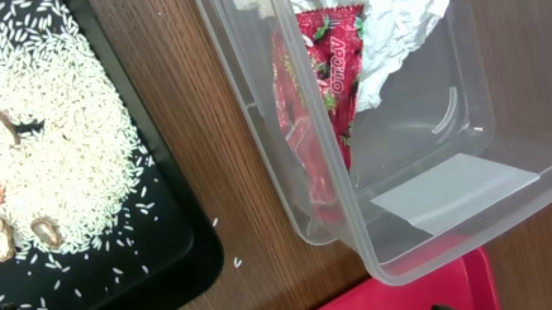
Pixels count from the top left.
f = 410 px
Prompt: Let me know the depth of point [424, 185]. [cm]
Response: 30.3 cm

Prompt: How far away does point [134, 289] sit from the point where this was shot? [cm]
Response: 26.4 cm

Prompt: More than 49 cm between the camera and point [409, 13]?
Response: nope

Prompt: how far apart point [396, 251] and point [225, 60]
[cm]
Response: 15.8 cm

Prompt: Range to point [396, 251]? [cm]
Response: 24.3 cm

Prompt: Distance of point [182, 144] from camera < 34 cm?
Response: yep

